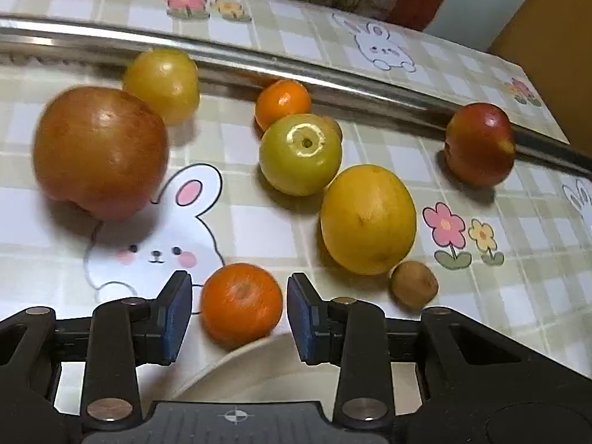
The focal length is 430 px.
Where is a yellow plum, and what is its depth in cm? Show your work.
Location: (162, 84)
Opposite edges: (137, 56), (197, 108)
Span in the image = √((197 − 137)² + (108 − 56)²) = 79 px
Physical span ≈ 4.5 cm
Distance from the camera = focal length × physical span ÷ span in the image = 430 × 4.5 ÷ 79 = 24.5 cm
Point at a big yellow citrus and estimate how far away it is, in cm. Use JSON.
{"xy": [367, 219], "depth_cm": 20.6}
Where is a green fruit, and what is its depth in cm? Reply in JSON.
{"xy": [301, 154], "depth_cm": 23.2}
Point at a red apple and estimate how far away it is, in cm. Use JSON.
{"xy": [480, 144], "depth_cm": 28.3}
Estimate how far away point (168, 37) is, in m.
0.267
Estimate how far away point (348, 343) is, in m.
0.084
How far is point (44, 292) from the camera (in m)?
0.181
